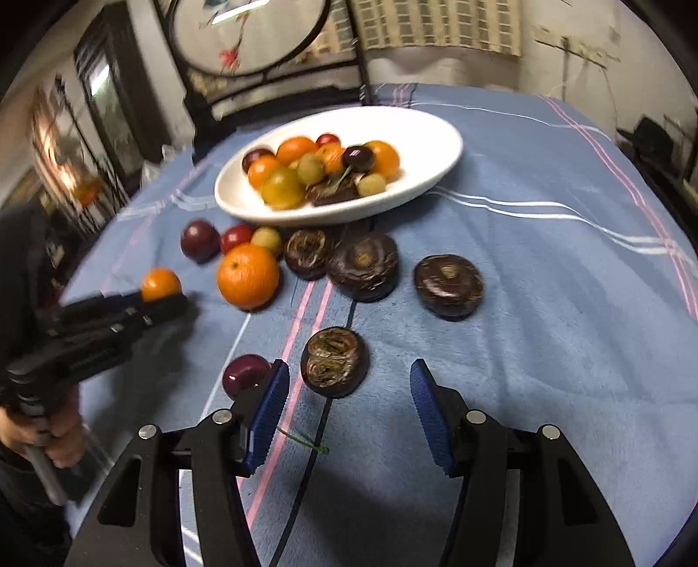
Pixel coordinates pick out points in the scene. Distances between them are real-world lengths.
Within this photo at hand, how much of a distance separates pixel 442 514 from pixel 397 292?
12.8 centimetres

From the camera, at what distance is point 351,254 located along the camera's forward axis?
6.30 inches

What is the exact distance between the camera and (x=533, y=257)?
0.156m

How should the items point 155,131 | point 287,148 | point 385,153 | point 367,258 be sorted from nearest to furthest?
point 367,258 → point 385,153 → point 287,148 → point 155,131

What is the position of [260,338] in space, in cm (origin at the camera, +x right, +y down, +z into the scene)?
(-5.7, 2.6, 16.4)

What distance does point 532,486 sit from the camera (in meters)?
0.048

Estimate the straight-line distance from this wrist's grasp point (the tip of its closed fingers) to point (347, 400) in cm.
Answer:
1.7

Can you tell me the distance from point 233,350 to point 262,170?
0.545 feet

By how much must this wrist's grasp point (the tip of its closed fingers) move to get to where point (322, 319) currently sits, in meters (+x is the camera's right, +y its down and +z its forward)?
(-0.018, -0.022, 0.035)

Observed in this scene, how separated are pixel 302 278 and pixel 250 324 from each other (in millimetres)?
48

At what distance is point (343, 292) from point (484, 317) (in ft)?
0.280

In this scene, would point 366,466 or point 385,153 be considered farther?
point 385,153

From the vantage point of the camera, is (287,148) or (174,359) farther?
(287,148)

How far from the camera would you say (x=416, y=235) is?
0.189 meters

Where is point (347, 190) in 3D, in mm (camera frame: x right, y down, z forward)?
(-2, -82, 195)

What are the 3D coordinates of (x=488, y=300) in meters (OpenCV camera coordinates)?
(0.082, 0.002, 0.145)

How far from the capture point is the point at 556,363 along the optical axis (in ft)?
0.367

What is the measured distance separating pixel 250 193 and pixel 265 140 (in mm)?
109

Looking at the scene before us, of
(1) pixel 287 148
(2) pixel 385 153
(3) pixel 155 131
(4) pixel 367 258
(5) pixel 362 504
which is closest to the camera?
(5) pixel 362 504

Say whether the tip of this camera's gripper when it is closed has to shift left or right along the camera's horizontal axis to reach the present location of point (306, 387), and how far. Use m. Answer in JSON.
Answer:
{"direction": "left", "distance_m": 0.025}

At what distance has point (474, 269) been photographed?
143 millimetres

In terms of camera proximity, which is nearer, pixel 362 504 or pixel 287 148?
pixel 362 504

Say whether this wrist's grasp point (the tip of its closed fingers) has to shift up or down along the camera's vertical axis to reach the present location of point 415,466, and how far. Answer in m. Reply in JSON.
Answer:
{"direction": "down", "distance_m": 0.042}

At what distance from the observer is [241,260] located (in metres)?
0.162

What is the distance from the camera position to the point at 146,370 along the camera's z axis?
16.3 cm

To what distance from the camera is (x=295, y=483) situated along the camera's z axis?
109 millimetres

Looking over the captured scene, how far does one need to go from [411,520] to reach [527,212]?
0.229m
